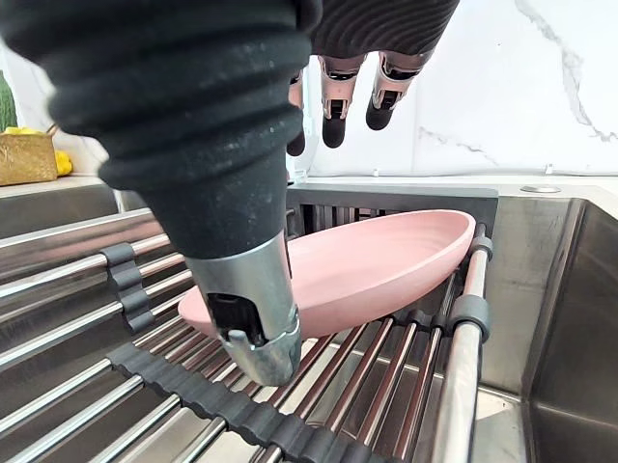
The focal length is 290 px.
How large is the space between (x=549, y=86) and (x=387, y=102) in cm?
30.6

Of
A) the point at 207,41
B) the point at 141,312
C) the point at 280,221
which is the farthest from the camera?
the point at 141,312

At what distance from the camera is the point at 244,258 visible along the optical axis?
0.201 feet

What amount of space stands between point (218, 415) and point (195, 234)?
5.45 inches

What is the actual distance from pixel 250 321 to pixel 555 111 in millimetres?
436

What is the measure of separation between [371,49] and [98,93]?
7.2 cm

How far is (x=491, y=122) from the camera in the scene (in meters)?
0.367

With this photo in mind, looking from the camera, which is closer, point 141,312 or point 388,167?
point 141,312

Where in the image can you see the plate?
(367, 271)

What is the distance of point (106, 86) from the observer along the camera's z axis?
0.040 m

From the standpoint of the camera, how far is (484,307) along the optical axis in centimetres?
11.5

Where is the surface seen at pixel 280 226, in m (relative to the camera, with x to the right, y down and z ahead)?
(-0.005, -0.004, 0.065)

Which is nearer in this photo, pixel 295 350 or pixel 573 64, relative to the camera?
pixel 295 350

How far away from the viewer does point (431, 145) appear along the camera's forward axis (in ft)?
1.340

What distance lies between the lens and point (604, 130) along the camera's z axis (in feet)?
1.039

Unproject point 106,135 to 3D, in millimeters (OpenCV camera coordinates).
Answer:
(-31, -17, 46)

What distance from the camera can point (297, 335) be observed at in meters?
0.088

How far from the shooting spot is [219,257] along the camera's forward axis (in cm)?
6.0
